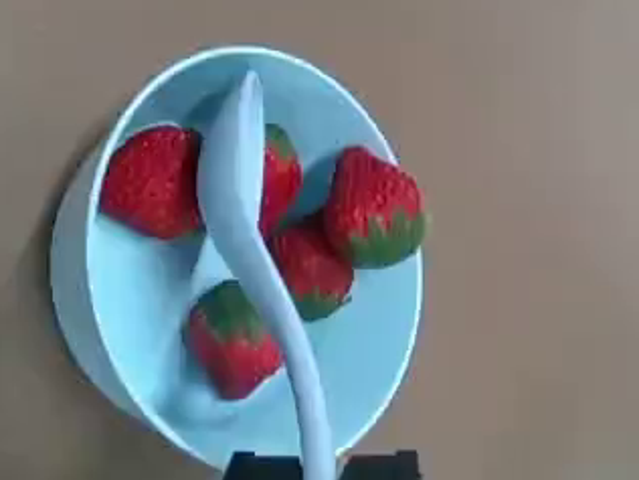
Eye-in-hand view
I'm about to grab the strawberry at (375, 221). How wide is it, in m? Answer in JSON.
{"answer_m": 0.031}
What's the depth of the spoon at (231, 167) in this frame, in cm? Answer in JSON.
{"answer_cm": 20.8}
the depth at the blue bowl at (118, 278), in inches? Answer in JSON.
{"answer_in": 9.0}
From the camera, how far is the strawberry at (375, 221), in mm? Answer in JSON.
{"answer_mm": 234}
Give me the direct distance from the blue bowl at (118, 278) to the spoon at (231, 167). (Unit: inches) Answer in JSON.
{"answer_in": 2.0}
